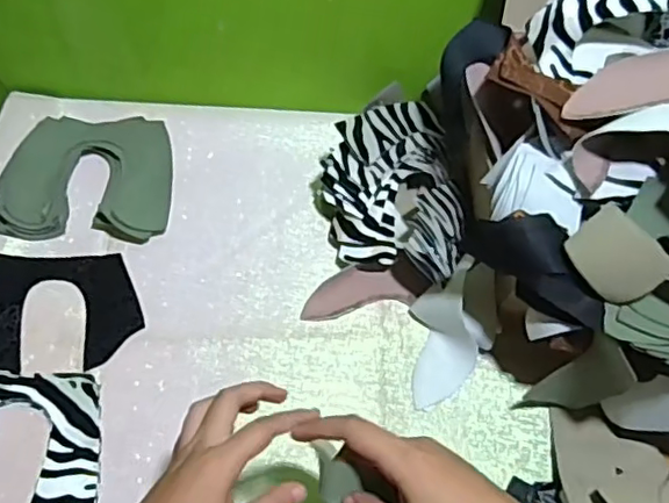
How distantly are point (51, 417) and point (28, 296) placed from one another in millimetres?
122

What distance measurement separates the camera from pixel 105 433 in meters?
0.56

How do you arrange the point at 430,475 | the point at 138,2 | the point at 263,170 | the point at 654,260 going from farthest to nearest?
the point at 263,170, the point at 138,2, the point at 654,260, the point at 430,475

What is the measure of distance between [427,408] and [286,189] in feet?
0.86

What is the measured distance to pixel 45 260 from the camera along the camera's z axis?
64.0cm

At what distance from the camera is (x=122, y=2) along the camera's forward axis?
64.9 centimetres

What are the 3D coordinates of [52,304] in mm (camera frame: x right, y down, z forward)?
(-259, 49, 617)

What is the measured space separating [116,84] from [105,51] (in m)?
0.05

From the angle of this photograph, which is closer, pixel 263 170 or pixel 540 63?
pixel 540 63

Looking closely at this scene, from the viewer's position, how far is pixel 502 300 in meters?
0.60

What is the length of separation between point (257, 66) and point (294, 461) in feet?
1.32

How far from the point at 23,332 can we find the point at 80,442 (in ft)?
0.40

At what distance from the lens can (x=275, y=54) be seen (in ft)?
2.28

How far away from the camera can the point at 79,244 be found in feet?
2.15

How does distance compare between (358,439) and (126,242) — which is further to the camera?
(126,242)

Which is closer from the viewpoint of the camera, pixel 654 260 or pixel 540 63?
pixel 654 260

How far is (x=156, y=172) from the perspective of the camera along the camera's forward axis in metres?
0.68

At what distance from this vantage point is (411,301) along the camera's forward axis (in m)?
0.64

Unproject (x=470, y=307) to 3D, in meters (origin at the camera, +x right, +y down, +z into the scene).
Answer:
(0.117, 0.048, 0.589)

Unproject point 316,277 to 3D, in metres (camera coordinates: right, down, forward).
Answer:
(-0.017, 0.024, 0.644)

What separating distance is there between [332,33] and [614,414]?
1.395 ft

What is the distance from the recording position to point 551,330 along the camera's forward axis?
20.46 inches

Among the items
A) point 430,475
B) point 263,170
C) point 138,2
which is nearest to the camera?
point 430,475
